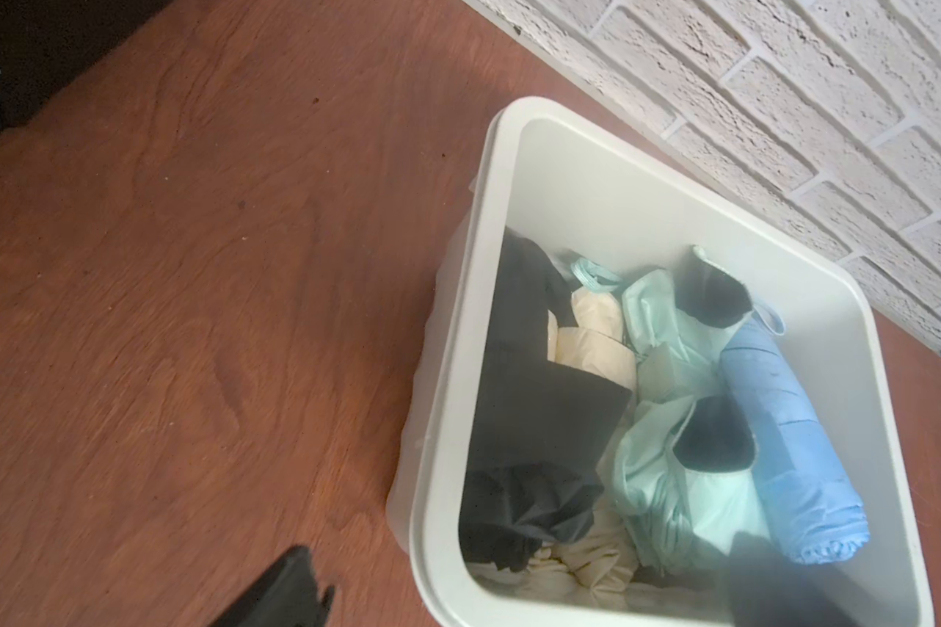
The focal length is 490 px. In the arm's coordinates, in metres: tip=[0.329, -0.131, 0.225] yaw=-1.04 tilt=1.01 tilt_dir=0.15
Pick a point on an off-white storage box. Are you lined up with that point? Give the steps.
Off-white storage box: pixel (569, 185)
Spot straight below the gripper: (417, 544)
Error right in the image ≈ 0.084 m
Error up in the image ≈ 0.169 m
Image right, in the arm's axes = (cos(yaw), sin(yaw)) = (cos(-1.04), sin(-1.04)) = (0.506, -0.862)
Image up, in the arm's axes = (-sin(yaw), cos(yaw)) = (0.862, 0.506)
Move = error right · image right + error up · image up = 0.084 · (0.506, -0.862) + 0.169 · (0.862, 0.506) = (0.188, 0.013) m
New position = tip + move = (0.329, -0.131) + (0.188, 0.013) = (0.517, -0.118) m
Length of the move = √(0.188² + 0.013²) = 0.188 m
Lined up (within 0.02 m)? 0.188 ≥ 0.02, so no
